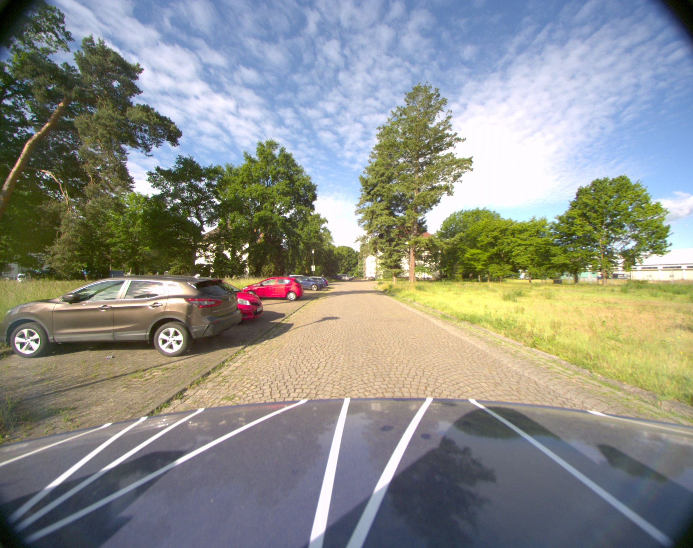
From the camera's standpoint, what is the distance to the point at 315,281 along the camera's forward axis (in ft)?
84.2

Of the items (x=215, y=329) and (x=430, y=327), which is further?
(x=430, y=327)

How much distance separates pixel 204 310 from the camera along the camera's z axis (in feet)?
15.9

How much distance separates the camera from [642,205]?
79.3 ft

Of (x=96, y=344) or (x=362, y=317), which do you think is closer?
(x=96, y=344)

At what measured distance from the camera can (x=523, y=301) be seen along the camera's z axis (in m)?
14.0

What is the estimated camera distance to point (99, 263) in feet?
138

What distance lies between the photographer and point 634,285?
20.5 metres

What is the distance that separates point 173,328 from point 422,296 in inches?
596

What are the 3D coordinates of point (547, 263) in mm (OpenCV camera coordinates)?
(26490, -1698, 32311)

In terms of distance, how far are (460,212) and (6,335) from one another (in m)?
67.7

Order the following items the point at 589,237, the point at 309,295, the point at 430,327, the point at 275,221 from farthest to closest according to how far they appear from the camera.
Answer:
the point at 275,221 → the point at 589,237 → the point at 309,295 → the point at 430,327

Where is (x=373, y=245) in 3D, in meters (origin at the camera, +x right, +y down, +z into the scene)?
(3.98, -4.79, 37.62)

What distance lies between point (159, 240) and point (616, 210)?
4924 cm

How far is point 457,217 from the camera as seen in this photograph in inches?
2443

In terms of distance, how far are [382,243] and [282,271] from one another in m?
34.3

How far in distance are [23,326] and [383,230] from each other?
1302 inches

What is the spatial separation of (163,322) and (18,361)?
9.33 feet

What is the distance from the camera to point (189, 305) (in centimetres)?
477

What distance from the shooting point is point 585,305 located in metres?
11.9

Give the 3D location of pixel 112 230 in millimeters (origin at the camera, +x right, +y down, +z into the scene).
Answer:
(-40839, -8072, 42255)

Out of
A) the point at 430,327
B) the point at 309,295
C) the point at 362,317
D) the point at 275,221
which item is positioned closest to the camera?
the point at 430,327

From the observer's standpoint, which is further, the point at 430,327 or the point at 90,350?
the point at 430,327
